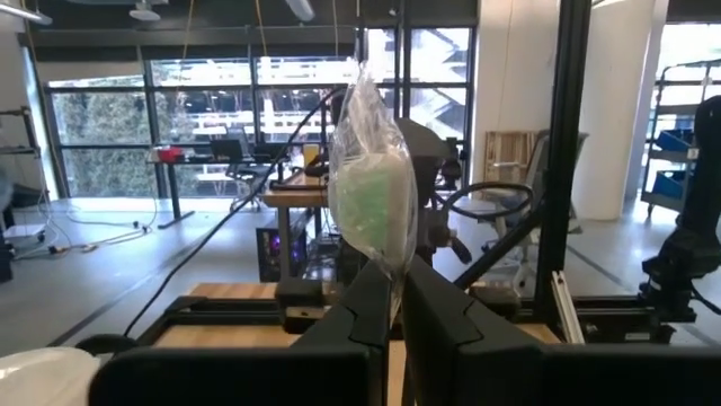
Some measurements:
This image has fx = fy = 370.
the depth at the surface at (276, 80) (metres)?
4.374 metres
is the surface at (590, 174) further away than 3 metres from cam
yep
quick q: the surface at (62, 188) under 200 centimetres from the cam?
nope
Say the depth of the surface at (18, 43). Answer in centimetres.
420.3 centimetres
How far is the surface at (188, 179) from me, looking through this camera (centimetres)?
436.8 centimetres
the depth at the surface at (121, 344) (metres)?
0.588 metres
